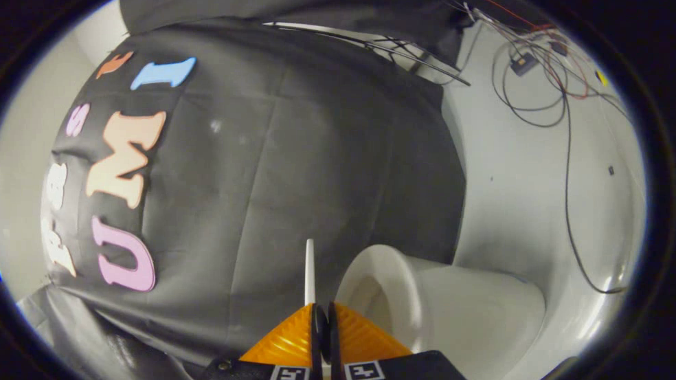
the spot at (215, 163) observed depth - 547mm
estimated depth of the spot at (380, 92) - 686mm
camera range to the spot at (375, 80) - 700mm
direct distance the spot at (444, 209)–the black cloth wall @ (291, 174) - 483mm
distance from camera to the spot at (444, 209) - 649mm
